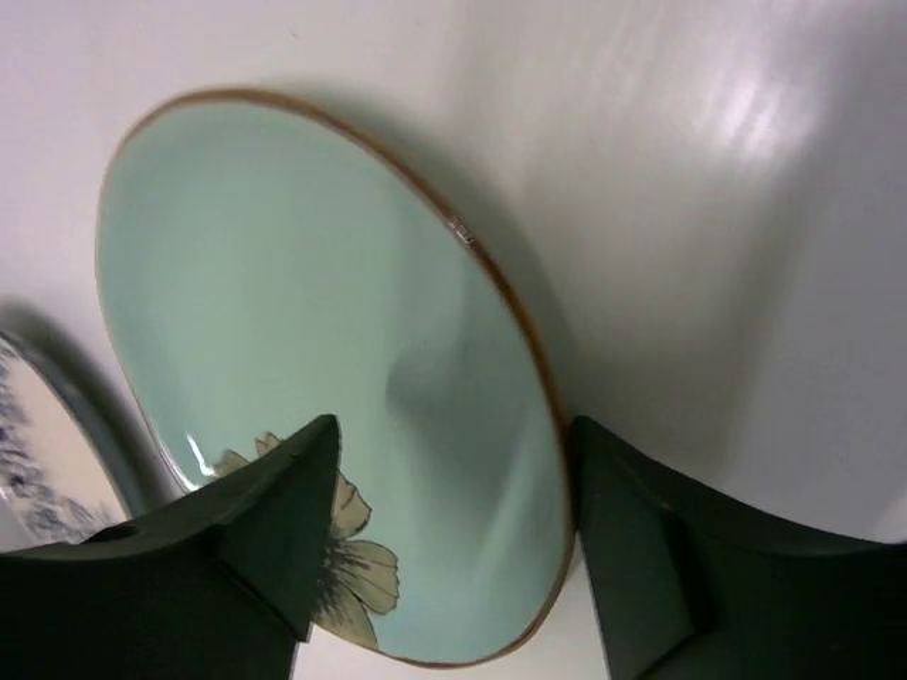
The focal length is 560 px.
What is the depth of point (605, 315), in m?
0.13
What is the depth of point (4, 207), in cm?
28.2
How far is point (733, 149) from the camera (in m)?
0.10
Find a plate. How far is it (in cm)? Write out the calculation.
Location: (288, 279)
Opposite edges: (122, 146), (556, 594)
Apparent size = √((556 - 122)² + (594 - 146)²) = 624 px
Real size ≈ 19.7 cm
Depth = focal length × real size / apparent size = 560 × 19.7 / 624 = 17.7 cm
